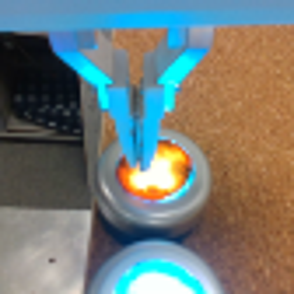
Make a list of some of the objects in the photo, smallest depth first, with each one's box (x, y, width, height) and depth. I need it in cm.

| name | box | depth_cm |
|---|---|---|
| round silver metal container | [88, 242, 136, 52] | 17.5 |
| round silver metal container | [98, 130, 112, 108] | 19.9 |

